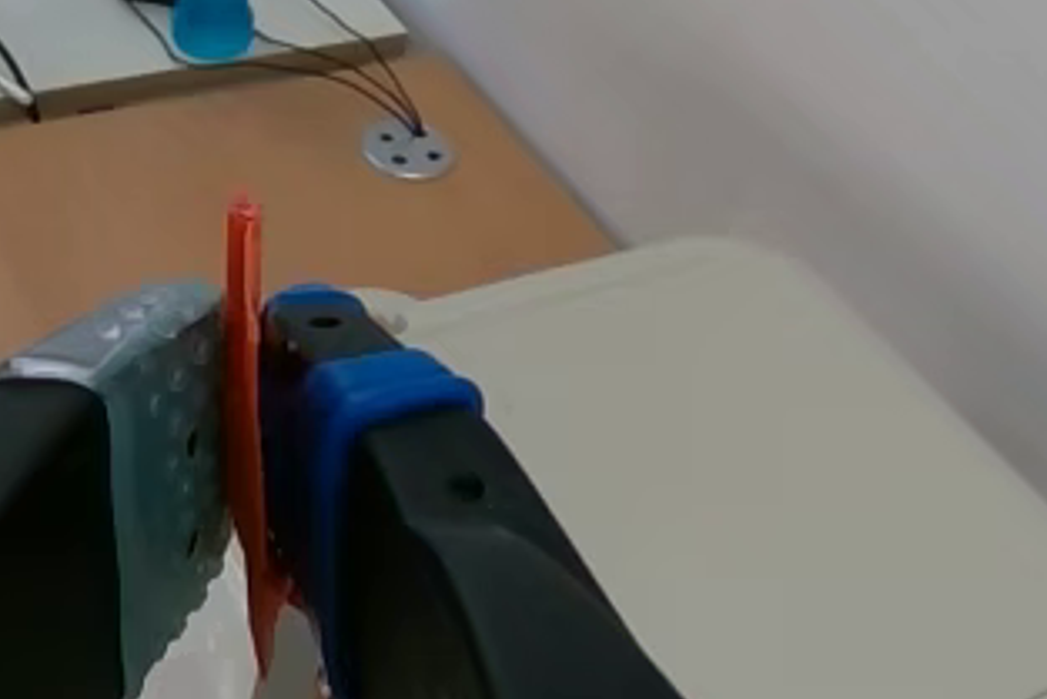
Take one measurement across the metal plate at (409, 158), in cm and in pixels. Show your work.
Real size ≈ 7.6 cm
Edges: (362, 143), (454, 161)
Apparent size = √((454 - 362)² + (161 - 143)²) = 94 px
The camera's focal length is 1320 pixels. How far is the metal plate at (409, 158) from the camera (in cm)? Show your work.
Distance from the camera = focal length · real size / apparent size = 1320 · 7.6 / 94 = 106.7 cm
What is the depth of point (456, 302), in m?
0.620
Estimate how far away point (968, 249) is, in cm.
73.9
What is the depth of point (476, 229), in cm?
100.9
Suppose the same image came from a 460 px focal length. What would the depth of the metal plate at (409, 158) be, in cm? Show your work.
Distance from the camera = focal length · real size / apparent size = 460 · 7.6 / 94 = 37.2 cm
